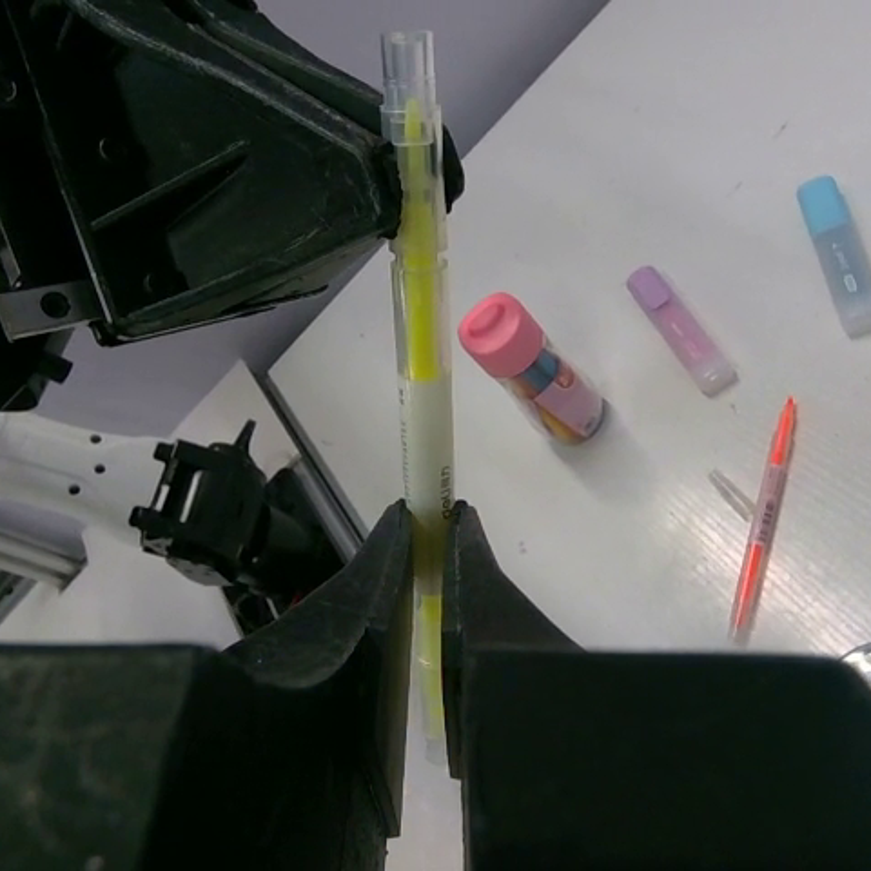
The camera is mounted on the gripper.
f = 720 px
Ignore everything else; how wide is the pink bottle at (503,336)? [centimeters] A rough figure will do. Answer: Roughly 4 centimeters
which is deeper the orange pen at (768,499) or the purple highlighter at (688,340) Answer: The purple highlighter
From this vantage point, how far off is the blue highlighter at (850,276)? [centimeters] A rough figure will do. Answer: Roughly 42 centimeters
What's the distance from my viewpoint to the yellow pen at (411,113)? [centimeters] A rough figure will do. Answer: Roughly 11 centimeters
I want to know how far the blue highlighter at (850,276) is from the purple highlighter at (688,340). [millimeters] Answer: Roughly 99 millimeters
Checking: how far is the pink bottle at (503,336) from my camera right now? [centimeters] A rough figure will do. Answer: Roughly 40 centimeters
